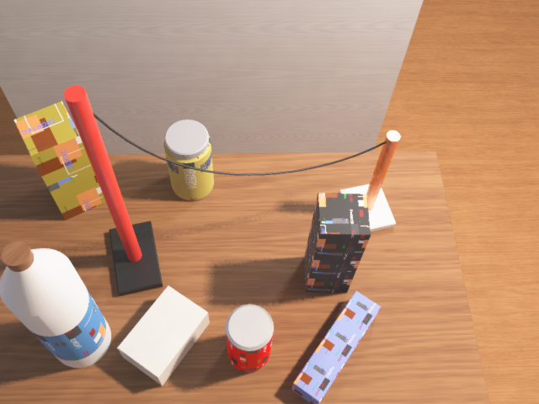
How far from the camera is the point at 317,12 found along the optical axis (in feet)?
4.068

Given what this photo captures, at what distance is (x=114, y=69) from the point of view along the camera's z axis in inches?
53.74

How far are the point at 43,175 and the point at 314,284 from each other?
0.449 m

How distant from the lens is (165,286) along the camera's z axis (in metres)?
0.966

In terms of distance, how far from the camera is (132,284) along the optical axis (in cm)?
95.0

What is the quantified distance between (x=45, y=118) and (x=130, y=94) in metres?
0.576

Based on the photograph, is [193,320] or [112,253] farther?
[112,253]

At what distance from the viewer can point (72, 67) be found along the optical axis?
1.355 m

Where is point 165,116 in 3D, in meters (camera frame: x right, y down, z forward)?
(-0.266, -0.219, 1.520)

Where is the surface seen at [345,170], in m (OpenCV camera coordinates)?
(0.140, -0.058, 1.093)

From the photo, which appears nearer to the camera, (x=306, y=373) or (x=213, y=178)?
(x=306, y=373)

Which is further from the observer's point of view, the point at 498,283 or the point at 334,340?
the point at 498,283

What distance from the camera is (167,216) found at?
1.030 metres

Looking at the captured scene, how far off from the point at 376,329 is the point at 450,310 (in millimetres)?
130

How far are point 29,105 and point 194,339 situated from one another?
0.859 m

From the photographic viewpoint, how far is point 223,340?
3.035 ft

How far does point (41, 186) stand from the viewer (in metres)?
1.051
